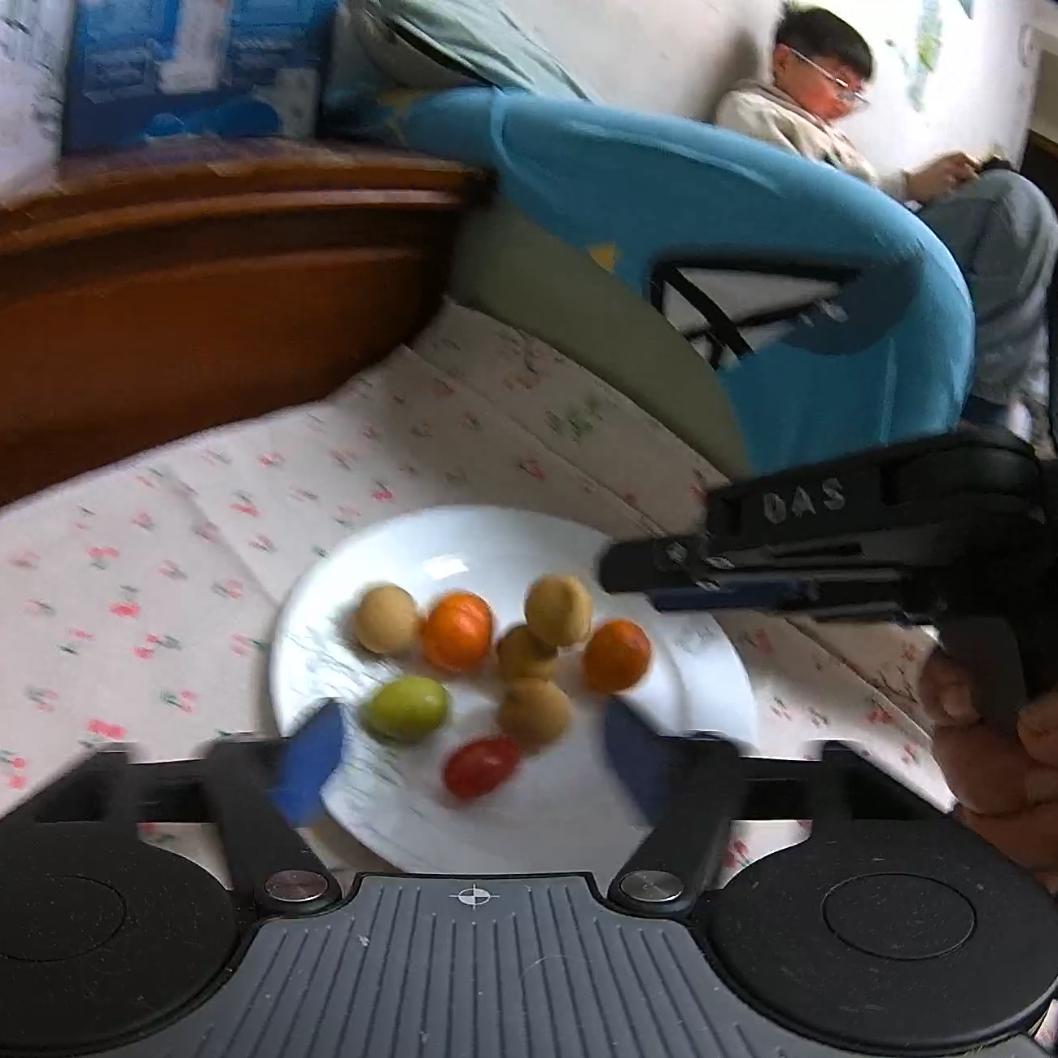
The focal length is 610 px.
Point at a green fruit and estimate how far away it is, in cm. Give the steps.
Location: (408, 706)
Opposite edges: (374, 732), (443, 686)
Apparent span = sqrt((443 - 374)^2 + (732 - 686)^2) = 83 px
Real span ≈ 3.0 cm
Depth = focal length * real span / apparent span = 610 * 3.0 / 83 = 22.0 cm
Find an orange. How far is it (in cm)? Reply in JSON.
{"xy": [617, 655], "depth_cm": 23.9}
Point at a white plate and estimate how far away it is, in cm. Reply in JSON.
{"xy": [562, 813], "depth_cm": 20.7}
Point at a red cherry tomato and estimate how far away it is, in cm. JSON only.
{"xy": [481, 766], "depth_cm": 19.8}
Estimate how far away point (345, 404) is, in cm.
37.4
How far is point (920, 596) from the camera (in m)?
0.130
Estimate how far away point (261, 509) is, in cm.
30.2
